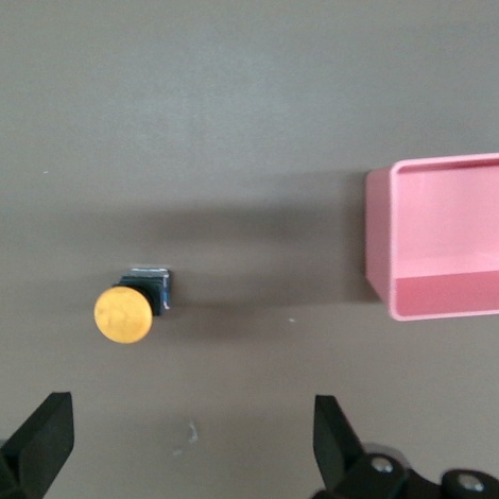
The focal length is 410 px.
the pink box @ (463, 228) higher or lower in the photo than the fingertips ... higher
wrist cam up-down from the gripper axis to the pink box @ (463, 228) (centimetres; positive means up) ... 6
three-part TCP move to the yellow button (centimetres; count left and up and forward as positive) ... (5, 1, 11)
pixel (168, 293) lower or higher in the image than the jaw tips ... higher
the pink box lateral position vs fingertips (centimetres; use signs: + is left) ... -21
